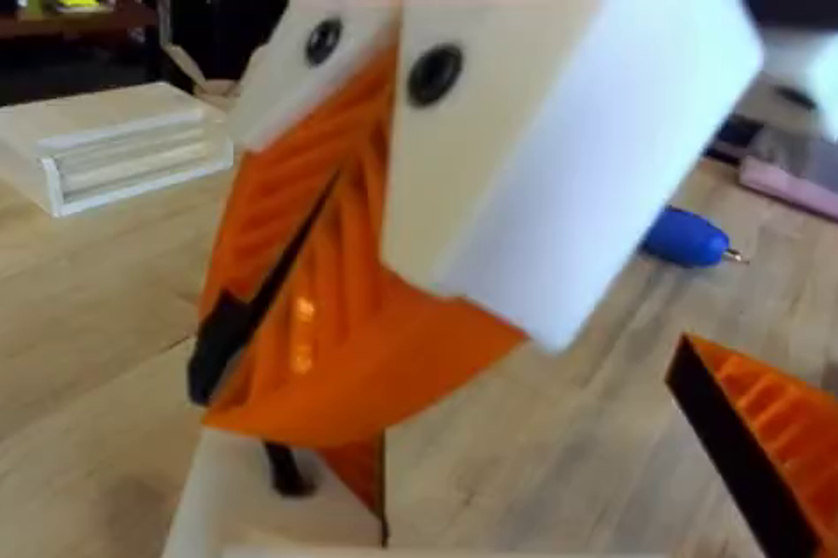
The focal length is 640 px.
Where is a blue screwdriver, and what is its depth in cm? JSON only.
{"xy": [686, 241], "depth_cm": 59.0}
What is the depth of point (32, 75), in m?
2.83
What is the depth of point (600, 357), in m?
0.48
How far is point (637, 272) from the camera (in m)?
0.59
